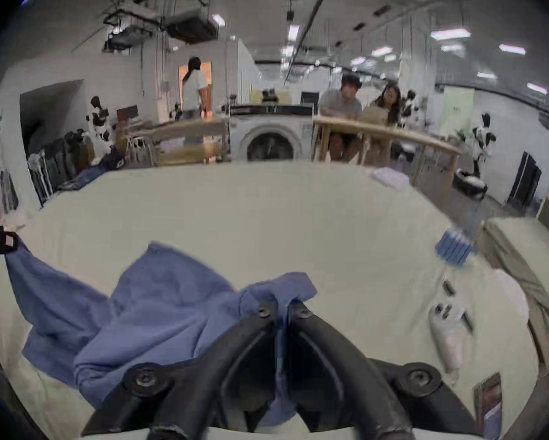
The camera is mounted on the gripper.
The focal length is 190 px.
The depth of the point at column 343, row 205 is 54 centimeters.
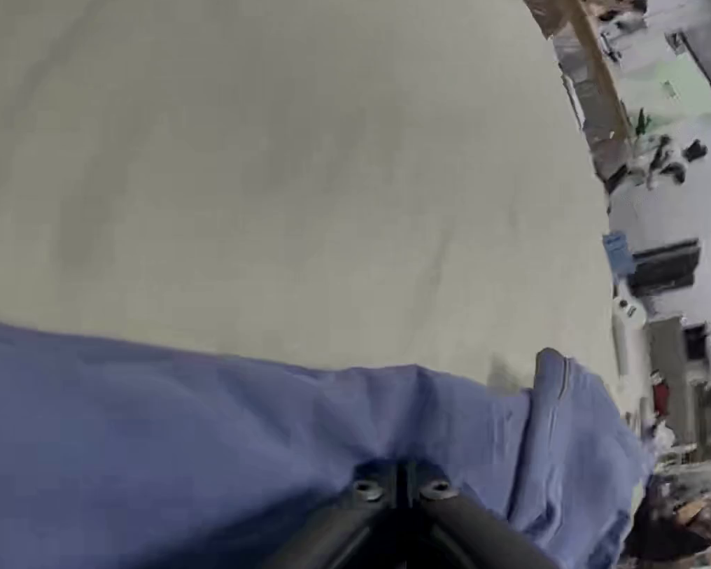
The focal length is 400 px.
The depth of the point at column 692, row 99 is 331 centimeters.
